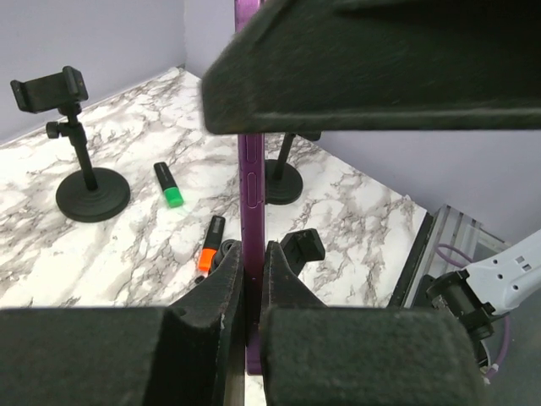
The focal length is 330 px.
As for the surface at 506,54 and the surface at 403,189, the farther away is the surface at 403,189.
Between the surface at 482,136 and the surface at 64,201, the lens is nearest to the surface at 64,201.
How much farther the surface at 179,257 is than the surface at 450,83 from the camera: 46.1 cm.
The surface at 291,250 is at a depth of 26.0 cm.
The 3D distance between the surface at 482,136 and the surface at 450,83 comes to 65.9 cm.
